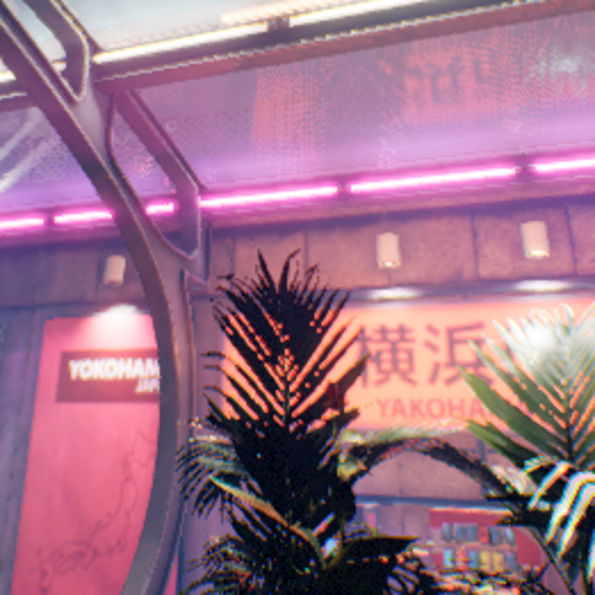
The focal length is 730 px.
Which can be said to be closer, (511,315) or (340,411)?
(340,411)

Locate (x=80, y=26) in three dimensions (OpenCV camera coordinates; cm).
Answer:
(-244, -304, 759)

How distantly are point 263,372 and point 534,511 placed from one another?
1.78 meters

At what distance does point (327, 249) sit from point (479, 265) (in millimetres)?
2160

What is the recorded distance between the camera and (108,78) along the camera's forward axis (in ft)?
25.6

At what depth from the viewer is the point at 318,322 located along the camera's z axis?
4.98 m

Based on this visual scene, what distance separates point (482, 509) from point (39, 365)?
711cm

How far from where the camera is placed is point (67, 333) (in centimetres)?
1192

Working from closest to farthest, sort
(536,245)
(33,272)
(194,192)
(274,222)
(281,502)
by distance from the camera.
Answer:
(281,502), (536,245), (194,192), (274,222), (33,272)

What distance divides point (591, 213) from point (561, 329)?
5.68 metres

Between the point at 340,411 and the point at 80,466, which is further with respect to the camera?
the point at 80,466

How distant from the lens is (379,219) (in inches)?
429

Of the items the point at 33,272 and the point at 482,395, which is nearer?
the point at 482,395

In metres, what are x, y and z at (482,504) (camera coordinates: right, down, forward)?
(2.15, 2.37, 9.77)

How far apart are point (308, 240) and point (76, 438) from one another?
15.3ft

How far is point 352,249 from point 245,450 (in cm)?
676

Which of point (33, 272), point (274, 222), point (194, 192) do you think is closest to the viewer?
point (194, 192)

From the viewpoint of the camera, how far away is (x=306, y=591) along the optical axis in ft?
14.0

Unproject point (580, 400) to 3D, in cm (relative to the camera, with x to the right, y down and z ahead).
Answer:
(157, 52, 452)

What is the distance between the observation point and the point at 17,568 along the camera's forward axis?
1133 centimetres

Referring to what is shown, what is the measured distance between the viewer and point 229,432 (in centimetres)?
477

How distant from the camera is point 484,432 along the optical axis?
180 inches

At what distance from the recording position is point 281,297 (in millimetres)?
4751
